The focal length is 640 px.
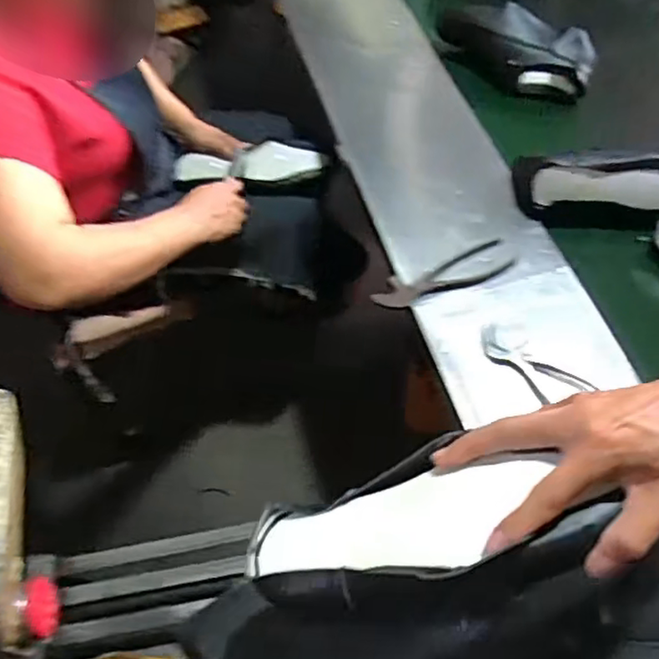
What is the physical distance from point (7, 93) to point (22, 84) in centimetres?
2.9

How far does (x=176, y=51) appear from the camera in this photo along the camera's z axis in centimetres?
225.7

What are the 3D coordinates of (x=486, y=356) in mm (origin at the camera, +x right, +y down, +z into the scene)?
(195, 33, 766)

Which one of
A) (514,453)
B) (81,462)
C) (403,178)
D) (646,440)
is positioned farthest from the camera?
(81,462)

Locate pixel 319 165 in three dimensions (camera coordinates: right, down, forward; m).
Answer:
(-0.013, -0.287, 1.127)

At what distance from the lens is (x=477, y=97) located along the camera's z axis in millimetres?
1120

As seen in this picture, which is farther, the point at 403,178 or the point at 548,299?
the point at 403,178

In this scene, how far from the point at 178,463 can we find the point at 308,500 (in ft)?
0.953

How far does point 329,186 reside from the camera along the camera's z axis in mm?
1163

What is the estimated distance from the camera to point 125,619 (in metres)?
1.075

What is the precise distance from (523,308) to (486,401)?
13.8 cm

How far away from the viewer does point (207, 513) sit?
1422mm

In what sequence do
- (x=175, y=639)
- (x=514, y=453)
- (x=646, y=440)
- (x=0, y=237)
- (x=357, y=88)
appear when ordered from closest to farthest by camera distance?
1. (x=646, y=440)
2. (x=514, y=453)
3. (x=0, y=237)
4. (x=175, y=639)
5. (x=357, y=88)

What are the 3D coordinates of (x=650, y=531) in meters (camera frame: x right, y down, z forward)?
(0.188, 0.118, 0.354)

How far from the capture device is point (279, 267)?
4.028 feet

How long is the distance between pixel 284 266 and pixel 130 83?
1.317 feet

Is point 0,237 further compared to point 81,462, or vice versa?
point 81,462

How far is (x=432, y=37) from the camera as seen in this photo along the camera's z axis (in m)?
1.112

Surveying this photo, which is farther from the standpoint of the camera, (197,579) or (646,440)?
(197,579)

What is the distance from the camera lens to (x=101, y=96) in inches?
37.71

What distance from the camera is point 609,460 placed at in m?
0.360

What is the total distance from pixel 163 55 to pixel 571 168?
1.773 m

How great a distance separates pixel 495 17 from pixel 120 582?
1.131 meters
